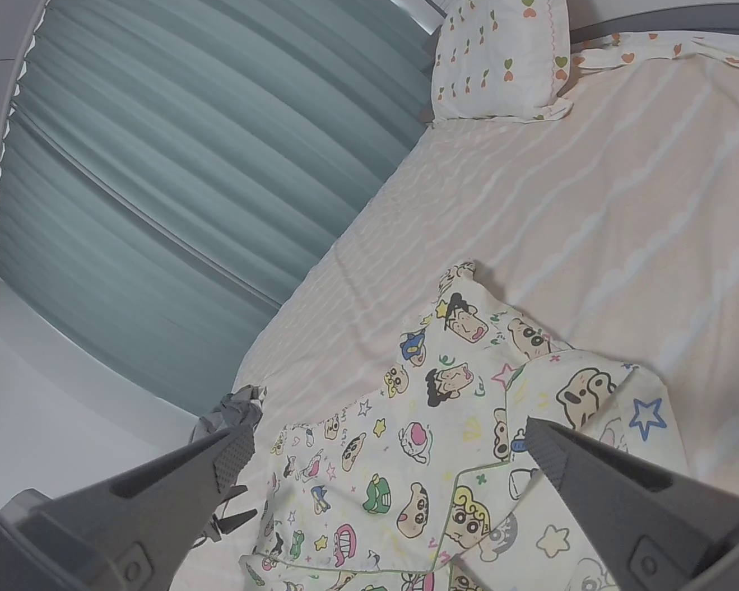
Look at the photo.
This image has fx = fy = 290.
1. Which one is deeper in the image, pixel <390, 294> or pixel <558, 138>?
pixel <390, 294>
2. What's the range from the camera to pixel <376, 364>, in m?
about 0.437 m
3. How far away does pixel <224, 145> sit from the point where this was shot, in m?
about 1.278 m
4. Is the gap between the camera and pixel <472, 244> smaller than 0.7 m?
yes
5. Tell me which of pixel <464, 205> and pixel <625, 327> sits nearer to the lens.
pixel <625, 327>
